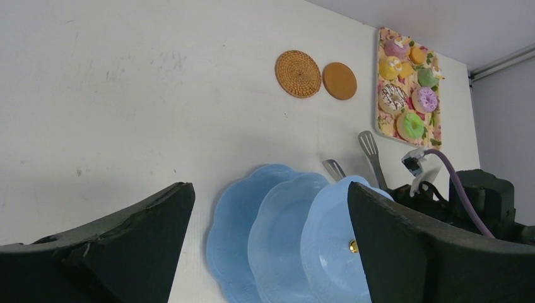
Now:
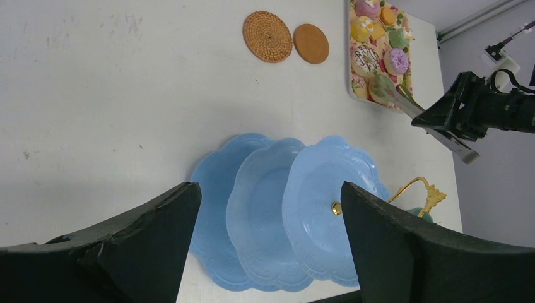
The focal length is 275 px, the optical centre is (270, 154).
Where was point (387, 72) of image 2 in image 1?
[414, 109]
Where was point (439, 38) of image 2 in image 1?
[471, 77]
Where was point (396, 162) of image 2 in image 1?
hidden
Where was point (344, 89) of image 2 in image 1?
[369, 124]
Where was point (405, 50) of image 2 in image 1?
[435, 89]
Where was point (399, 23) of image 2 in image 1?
[428, 62]
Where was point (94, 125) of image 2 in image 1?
[137, 149]
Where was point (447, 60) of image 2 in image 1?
[480, 99]
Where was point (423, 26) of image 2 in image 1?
[454, 65]
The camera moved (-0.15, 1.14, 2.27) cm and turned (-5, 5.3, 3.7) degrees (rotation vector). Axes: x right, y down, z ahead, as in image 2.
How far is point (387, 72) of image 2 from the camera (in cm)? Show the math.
Match in image 1: (414, 109)
Lens distortion: small
With the camera's turn undone = (414, 109) rotated by (5, -5.3, -3.7) degrees = (382, 78)
Parallax in y = 78 - 72 = 6 px, too small to triangulate
Estimated depth: about 67.7 cm
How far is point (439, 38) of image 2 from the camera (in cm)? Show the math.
Match in image 1: (471, 77)
Lens distortion: small
With the camera's turn undone = (471, 77) rotated by (5, -5.3, -3.7) degrees = (434, 44)
Parallax in y = 44 - 38 = 6 px, too small to triangulate
Estimated depth: about 86.2 cm
